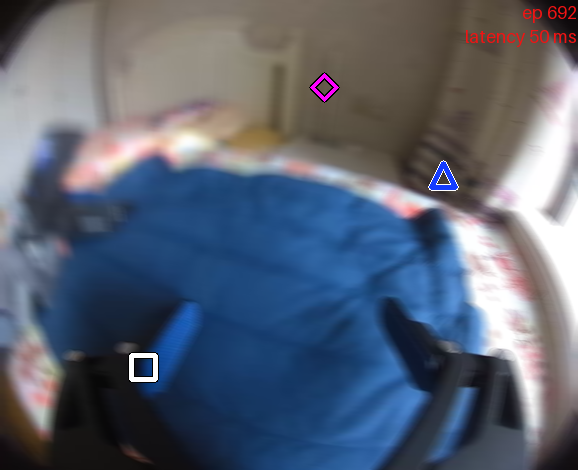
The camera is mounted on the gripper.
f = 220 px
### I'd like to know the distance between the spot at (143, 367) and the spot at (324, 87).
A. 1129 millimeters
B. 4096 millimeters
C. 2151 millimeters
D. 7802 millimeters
A

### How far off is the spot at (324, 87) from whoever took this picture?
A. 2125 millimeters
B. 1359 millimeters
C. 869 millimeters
C

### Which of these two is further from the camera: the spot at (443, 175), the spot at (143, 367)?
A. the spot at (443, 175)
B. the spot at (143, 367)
A

